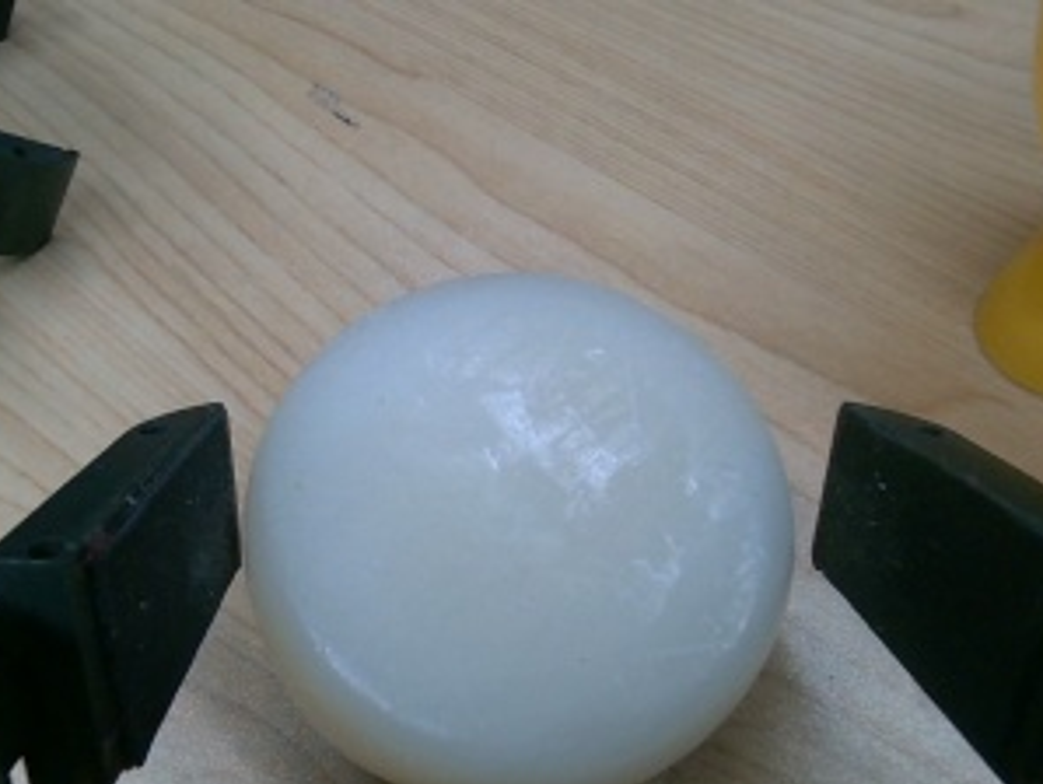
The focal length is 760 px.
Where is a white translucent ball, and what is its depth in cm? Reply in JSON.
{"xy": [519, 509], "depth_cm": 8.3}
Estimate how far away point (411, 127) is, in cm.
16.8
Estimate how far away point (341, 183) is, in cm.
16.1
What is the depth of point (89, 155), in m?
0.17
